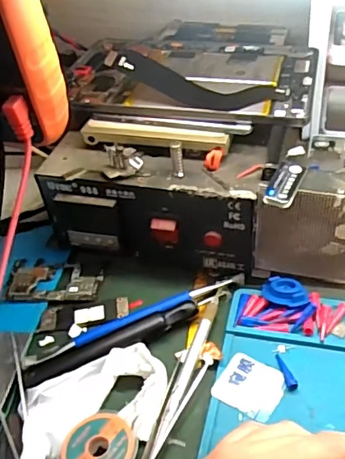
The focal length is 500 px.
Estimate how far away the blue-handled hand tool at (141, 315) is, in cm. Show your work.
Opposite edges: (21, 362), (243, 274)
Physical span across the view ≈ 17.4 cm
Span in pixels = √((243 - 21)² + (362 - 274)²) = 239 px
Distance from the camera = focal length × physical span / span in pixels = 500 × 17.4 / 239 = 36.4 cm
